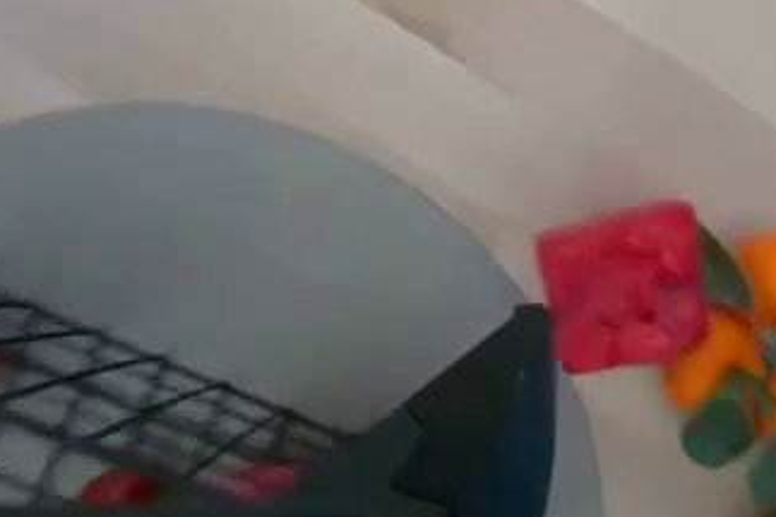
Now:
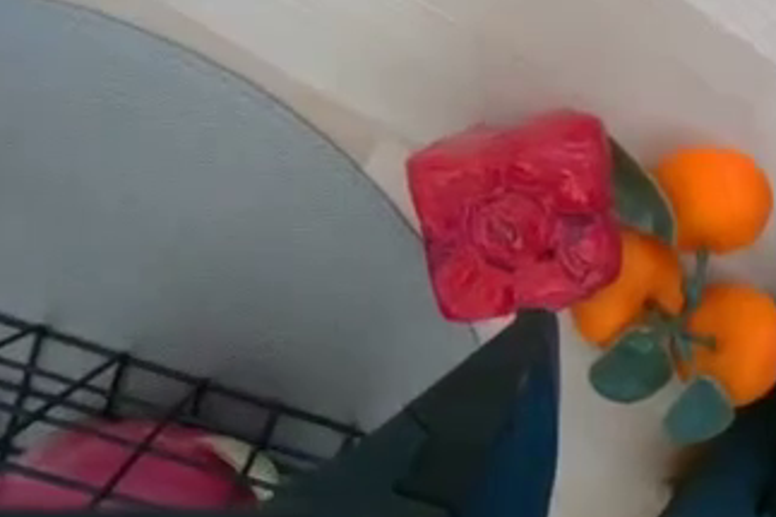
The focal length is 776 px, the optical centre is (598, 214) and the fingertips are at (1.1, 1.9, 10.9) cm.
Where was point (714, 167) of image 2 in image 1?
out of view
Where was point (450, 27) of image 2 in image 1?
[569, 141]
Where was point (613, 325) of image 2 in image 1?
[702, 388]
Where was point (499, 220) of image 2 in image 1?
[609, 285]
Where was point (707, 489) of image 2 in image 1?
out of view
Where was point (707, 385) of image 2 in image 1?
out of view
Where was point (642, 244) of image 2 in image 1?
[727, 314]
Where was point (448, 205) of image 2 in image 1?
[568, 273]
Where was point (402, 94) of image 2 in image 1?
[529, 195]
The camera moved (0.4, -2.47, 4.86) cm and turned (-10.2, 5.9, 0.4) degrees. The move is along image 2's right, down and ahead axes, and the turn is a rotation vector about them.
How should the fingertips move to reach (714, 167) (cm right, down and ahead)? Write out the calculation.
Match in image 1: out of view, so can't triangulate
Estimated depth: about 24.9 cm
Right of the camera = (x - centre x) * depth / focal length = (714 - 598) * 24.9 / 776 = 3.7 cm
Down from the camera = (y - centre y) * depth / focal length = (167 - 214) * 24.9 / 776 = -1.5 cm
Offset = (right, down, depth) - fingertips = (3.7, -1.5, 24.9) - (1.1, 1.9, 10.9) = (2.6, -3.4, 14.0) cm
Between the fingers? no
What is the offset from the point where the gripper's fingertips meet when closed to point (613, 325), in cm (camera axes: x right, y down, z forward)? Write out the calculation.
Match in image 1: (702, 388)
Lens distortion: small
Without the rotation = (702, 388) rotated by (10.2, -5.9, -0.4) degrees = (621, 246)
Shift in y = 246 - 325 = -79 px
Pixels from centre = 246 - 214 = 32 px
Depth = (focal length * move down - pixels from centre * move ahead) / shift = (776 * (-2.47) - 32 * 4.86) / (-79) = (-1916.72 - 155.52) / (-79) = -2072.24 / (-79) = 26.2 cm
Right of the camera = (x - centre x) * depth / focal length = (613 - 598) * 26.2 / 776 = 0.5 cm
Down from the camera = (y - centre y) * depth / focal length = (325 - 214) * 26.2 / 776 = 3.7 cm
Offset = (right, down, depth) - fingertips = (0.5, 3.7, 26.2) - (1.1, 1.9, 10.9) = (-0.6, 1.8, 15.3) cm
Between the fingers? no
